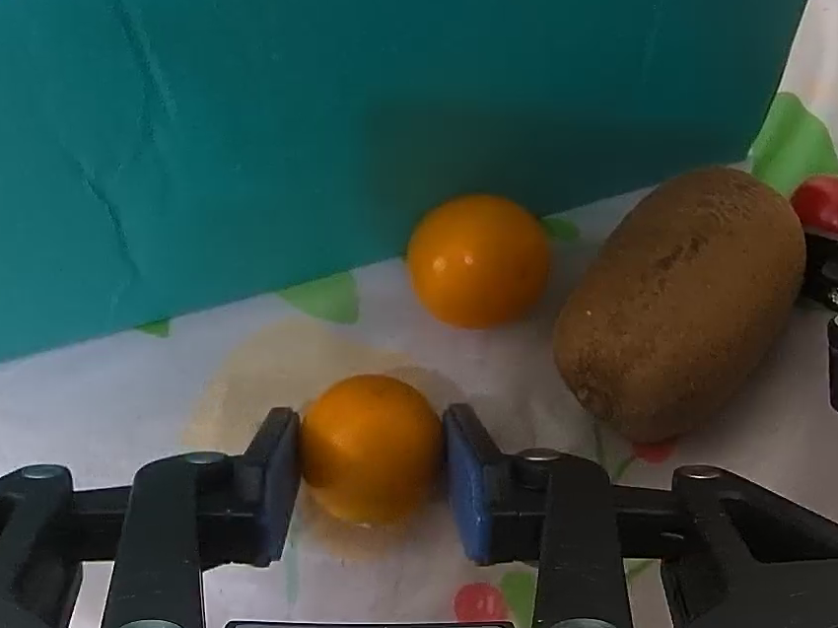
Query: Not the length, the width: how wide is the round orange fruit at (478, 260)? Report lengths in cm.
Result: Approximately 3.5 cm
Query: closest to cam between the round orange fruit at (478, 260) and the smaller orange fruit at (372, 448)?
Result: The smaller orange fruit
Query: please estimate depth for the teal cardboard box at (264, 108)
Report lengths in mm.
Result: Approximately 140 mm
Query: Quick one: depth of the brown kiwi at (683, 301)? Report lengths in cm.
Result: Approximately 14.7 cm
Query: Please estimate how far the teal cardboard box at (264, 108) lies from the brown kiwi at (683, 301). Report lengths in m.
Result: Approximately 0.096 m
